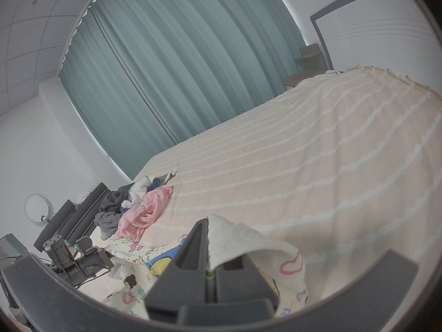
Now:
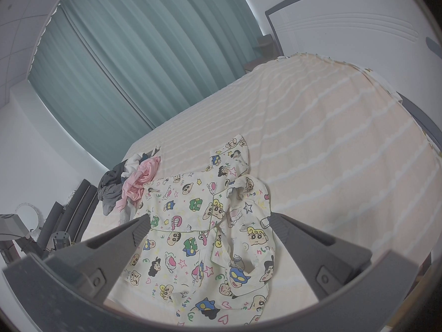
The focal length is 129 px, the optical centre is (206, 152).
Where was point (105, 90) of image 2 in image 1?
[130, 97]
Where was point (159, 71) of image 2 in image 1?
[188, 81]
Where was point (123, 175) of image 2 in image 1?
[123, 205]
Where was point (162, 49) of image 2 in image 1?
[192, 56]
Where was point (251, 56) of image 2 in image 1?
[293, 69]
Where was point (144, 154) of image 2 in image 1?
[155, 179]
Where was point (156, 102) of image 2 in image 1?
[182, 115]
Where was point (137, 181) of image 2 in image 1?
[137, 219]
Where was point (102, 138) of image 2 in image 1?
[125, 145]
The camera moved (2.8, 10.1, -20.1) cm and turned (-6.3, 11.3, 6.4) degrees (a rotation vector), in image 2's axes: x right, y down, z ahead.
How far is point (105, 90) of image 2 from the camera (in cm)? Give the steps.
Match in image 1: (130, 97)
Lens distortion: too large to triangulate
Estimated depth ≈ 132.2 cm
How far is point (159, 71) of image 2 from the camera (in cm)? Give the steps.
Match in image 1: (188, 81)
Lens distortion: too large to triangulate
Estimated depth ≈ 125.1 cm
